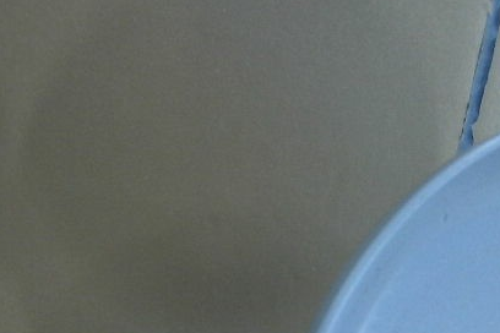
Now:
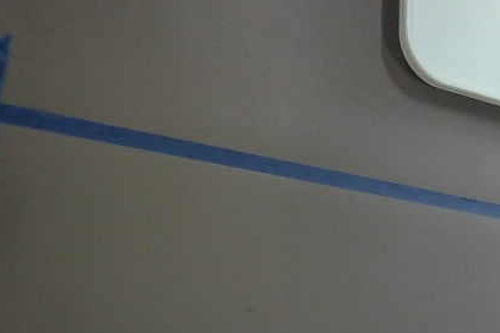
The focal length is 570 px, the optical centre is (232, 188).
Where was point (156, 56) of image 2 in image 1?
out of view
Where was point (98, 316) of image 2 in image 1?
out of view
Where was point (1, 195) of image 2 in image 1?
out of view
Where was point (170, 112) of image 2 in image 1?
out of view
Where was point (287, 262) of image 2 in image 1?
out of view
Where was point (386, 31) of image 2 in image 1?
out of view
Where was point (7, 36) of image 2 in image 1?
out of view
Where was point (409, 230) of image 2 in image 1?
out of view
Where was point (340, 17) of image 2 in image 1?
out of view
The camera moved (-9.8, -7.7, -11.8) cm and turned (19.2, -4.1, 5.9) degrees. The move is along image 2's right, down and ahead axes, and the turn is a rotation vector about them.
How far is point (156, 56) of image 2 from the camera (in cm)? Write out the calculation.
Match in image 1: out of view, so can't triangulate
Depth by eye ≈ 31.9 cm
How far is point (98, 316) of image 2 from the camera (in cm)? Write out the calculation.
Match in image 1: out of view, so can't triangulate
Depth by eye ≈ 28.4 cm
